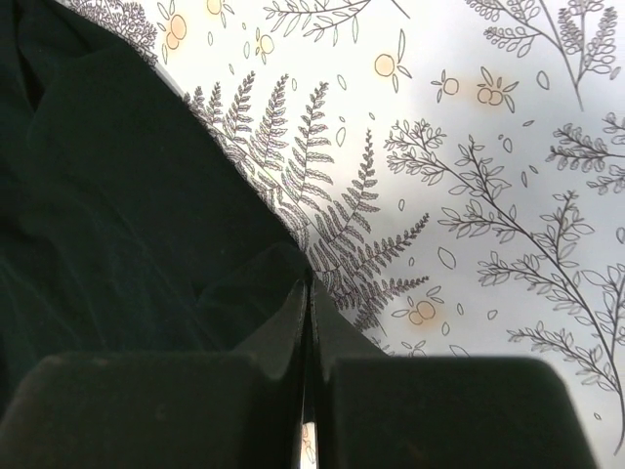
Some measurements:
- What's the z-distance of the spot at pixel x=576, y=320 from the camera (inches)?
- about 5.8 in
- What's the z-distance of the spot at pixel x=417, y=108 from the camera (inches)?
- about 6.0 in
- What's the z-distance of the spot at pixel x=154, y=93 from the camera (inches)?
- about 7.8 in
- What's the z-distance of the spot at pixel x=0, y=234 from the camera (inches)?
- about 10.8 in
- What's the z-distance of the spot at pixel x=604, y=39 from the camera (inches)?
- about 4.8 in
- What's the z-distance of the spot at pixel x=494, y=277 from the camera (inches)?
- about 6.2 in
